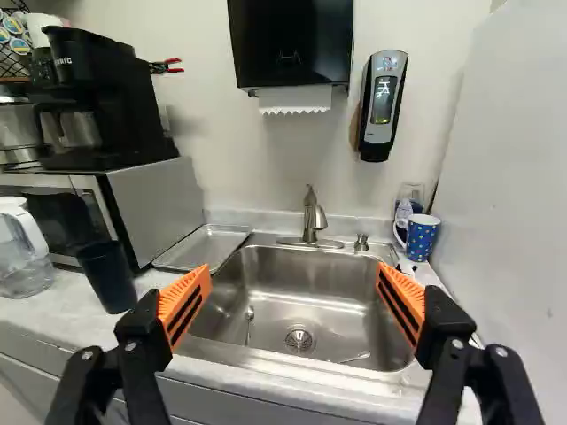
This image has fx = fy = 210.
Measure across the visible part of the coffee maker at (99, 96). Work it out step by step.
Physical size ≈ 32.3 cm
Opposite edges: (89, 32), (111, 168)
Size in the image = √((111 − 89)² + (168 − 32)²) = 138 px
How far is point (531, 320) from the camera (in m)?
0.33
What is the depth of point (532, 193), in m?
0.34
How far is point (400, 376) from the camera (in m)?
0.38
